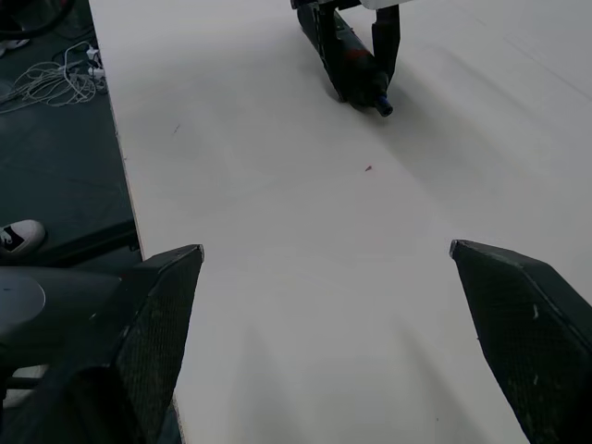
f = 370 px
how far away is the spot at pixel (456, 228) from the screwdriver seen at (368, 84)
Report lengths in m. Around 0.13 meters
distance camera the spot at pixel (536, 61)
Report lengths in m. Around 0.35 meters
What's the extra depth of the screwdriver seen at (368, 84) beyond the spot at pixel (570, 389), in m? Around 0.22 meters
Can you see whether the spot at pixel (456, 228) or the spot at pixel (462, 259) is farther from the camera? The spot at pixel (456, 228)
